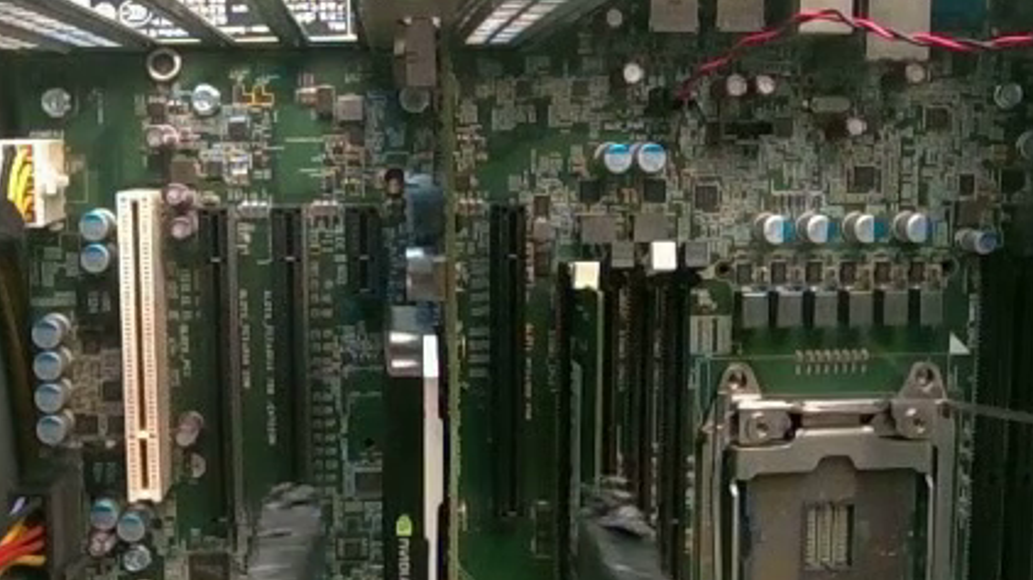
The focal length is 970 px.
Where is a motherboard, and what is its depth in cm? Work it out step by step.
Position in the image: (532, 277)
Endpoints: (62, 454), (983, 321)
Span in pixels = √((983 − 62)² + (454 − 321)²) = 931 px
Actual span ≈ 27.0 cm
Distance = focal length × actual span / span in pixels = 970 × 27.0 / 931 = 28.1 cm
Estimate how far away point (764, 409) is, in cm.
27.7
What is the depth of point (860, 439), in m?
0.277
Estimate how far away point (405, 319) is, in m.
0.220
